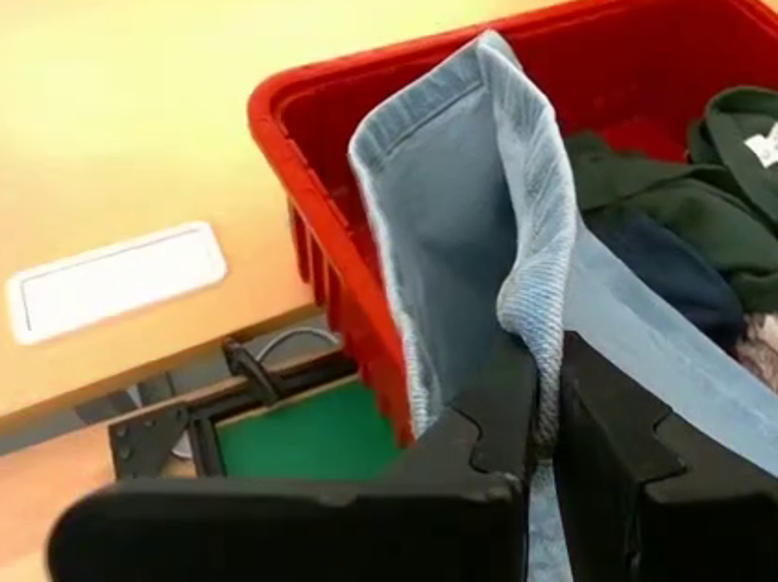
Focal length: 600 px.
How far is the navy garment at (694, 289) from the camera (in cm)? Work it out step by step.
Real size ~ 17.6 cm
Edges: (609, 211), (742, 333)
Size in the image = sqrt((742 - 609)**2 + (333 - 211)**2) = 180 px
Depth = focal length * real size / size in the image = 600 * 17.6 / 180 = 58.7 cm
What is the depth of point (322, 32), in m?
0.913
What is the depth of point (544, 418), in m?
0.089
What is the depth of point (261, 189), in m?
0.696
